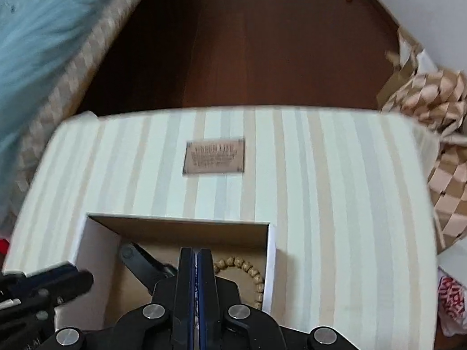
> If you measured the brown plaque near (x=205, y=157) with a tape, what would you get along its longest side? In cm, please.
7.3
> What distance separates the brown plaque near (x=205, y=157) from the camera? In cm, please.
33.4
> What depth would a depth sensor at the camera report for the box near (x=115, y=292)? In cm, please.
28.4
